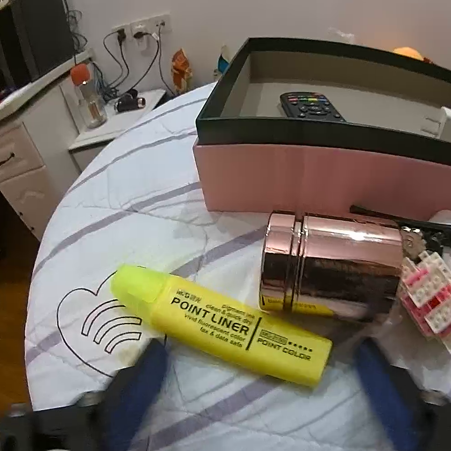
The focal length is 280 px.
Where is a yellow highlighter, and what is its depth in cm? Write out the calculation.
Location: (216, 324)
Edges: (206, 352), (229, 298)
Span in the image = sqrt((229 - 206)^2 + (352 - 298)^2) = 59 px
True span: about 2.4 cm
Distance = focal length * true span / span in the image = 280 * 2.4 / 59 = 11.4 cm
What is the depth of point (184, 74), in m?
0.849
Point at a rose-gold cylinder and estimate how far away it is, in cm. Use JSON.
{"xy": [337, 267], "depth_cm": 9.4}
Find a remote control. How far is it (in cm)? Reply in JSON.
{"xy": [299, 105], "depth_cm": 20.8}
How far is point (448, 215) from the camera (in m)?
0.136
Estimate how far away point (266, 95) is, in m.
0.253
